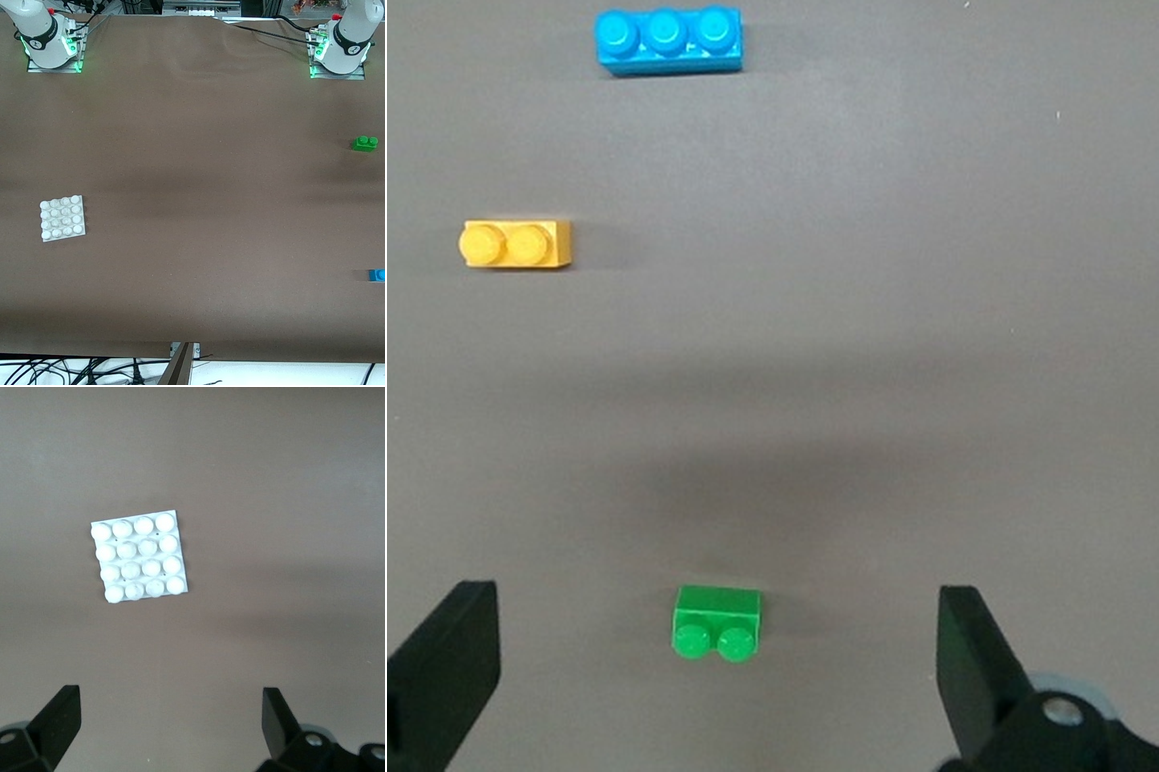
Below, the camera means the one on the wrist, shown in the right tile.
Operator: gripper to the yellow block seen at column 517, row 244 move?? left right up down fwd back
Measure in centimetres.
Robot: 15.8 left, 8.3 up, 33.6 forward
